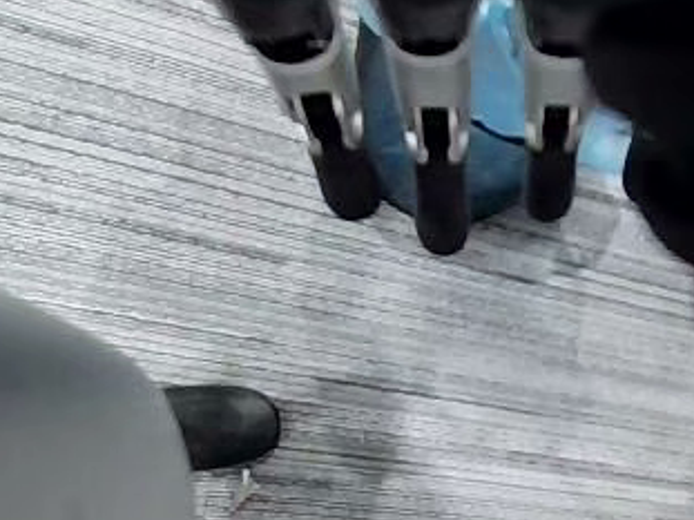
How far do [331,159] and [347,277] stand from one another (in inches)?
17.51

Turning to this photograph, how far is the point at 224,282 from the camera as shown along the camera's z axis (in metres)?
0.591

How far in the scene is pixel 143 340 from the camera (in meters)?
0.572

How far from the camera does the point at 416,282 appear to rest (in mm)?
615

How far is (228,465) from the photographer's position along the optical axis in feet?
1.804

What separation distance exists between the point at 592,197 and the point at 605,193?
0.055 ft

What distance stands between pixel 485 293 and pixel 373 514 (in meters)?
0.223

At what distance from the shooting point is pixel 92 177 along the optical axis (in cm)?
59.6

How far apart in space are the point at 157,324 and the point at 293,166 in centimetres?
17.2

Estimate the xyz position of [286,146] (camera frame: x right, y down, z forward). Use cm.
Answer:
(-4.6, -9.5, 62.6)

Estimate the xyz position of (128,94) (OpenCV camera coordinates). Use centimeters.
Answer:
(-16.3, -12.5, 61.5)

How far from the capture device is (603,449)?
0.605 meters

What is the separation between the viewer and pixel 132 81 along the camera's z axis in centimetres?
61.9

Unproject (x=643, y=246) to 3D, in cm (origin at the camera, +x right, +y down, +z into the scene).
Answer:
(30.3, -1.8, 66.0)

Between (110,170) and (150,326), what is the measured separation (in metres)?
0.125

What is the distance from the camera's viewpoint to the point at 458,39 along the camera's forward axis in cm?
13.2

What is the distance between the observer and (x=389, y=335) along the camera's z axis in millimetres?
599

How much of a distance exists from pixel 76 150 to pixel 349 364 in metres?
0.261
